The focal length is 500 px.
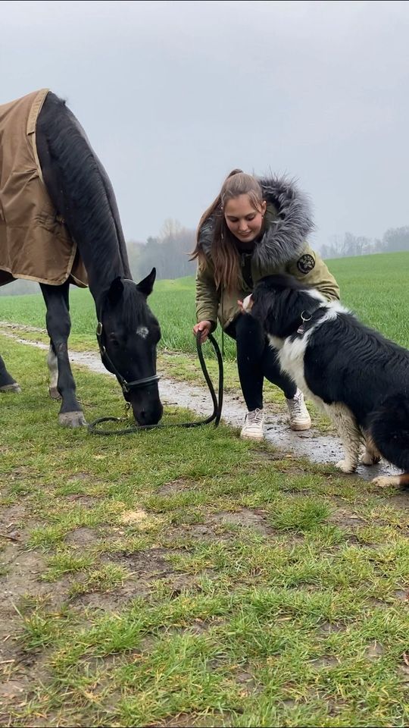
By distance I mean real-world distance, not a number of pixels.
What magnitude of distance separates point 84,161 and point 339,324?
2.62 metres

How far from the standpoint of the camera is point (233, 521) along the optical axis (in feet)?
7.80

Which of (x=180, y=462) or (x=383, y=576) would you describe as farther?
(x=180, y=462)

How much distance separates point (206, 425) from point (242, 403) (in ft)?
4.38

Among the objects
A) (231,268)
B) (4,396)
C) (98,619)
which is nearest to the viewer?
(98,619)

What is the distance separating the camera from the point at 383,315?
1137 centimetres

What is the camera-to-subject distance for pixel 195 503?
101 inches

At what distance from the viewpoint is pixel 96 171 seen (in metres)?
4.30

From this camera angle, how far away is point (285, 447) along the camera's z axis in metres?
3.77

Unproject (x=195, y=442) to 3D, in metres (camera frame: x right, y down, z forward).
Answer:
(-0.06, 0.56, 3.60)

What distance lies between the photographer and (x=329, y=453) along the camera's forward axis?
3.65 metres

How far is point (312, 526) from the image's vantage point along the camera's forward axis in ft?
7.45

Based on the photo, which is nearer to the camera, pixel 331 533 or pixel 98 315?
pixel 331 533

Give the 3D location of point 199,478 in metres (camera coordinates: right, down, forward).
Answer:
(-0.03, 0.67, 2.95)

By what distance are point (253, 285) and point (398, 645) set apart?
2864 millimetres

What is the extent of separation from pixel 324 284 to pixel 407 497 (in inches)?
66.5

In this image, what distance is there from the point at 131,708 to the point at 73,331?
14.4 m

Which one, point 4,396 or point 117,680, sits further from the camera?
point 4,396

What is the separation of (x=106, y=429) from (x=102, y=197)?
6.38 ft

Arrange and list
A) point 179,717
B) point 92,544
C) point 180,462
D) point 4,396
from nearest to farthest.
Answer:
point 179,717 < point 92,544 < point 180,462 < point 4,396

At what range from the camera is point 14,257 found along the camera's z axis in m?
4.53

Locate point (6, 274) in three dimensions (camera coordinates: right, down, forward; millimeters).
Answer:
(-2130, -957, 5395)

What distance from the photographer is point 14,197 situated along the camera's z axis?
4.42 m
